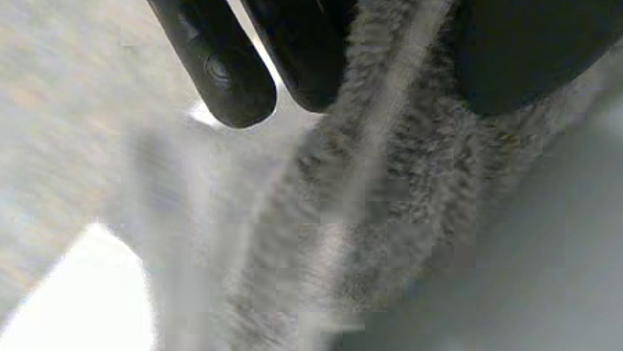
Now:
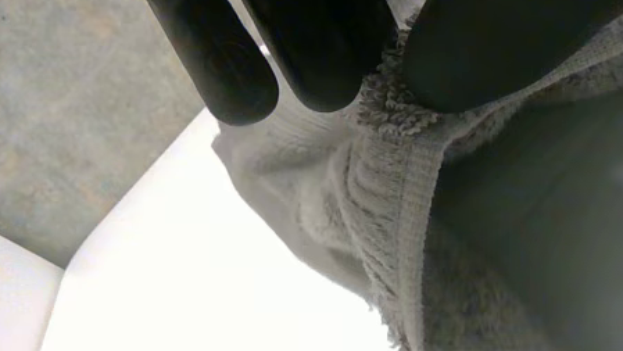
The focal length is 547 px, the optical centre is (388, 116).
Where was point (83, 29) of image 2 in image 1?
[3, 95]
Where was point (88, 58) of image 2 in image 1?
[8, 125]
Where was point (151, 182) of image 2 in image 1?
[77, 258]
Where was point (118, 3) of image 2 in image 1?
[42, 65]
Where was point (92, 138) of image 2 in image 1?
[14, 210]
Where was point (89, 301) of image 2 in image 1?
out of view
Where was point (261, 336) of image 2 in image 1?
out of view
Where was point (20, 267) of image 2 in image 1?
out of view
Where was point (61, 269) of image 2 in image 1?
out of view
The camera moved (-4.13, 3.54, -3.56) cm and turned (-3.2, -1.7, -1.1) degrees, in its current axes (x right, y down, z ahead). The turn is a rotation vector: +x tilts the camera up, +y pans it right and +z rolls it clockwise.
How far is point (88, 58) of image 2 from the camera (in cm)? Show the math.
Match in image 1: (8, 125)
Lens distortion: small
Without the rotation = (8, 125) rotated by (3.2, 1.7, 1.1) degrees = (31, 88)
Shift in x = 31 − 88 = -57 px
Pixels from centre = 31 − 388 = -357 px
Depth = (focal length × move right − pixels from centre × move ahead) ÷ shift = (547 × (-4.13) − (-357) × (-3.56)) ÷ (-57) = (-2259.11 − 1270.92) ÷ (-57) = -3530.03 ÷ (-57) = 61.9 cm
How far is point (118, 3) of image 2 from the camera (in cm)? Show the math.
Match in image 1: (42, 65)
Lens distortion: small
Without the rotation = (42, 65) rotated by (3.2, 1.7, 1.1) degrees = (63, 29)
Shift in x = 63 − 118 = -55 px
Pixels from centre = 63 − 388 = -325 px
Depth = (focal length × move right − pixels from centre × move ahead) ÷ shift = (547 × (-4.13) − (-325) × (-3.56)) ÷ (-55) = (-2259.11 − 1157) ÷ (-55) = -3416.11 ÷ (-55) = 62.1 cm
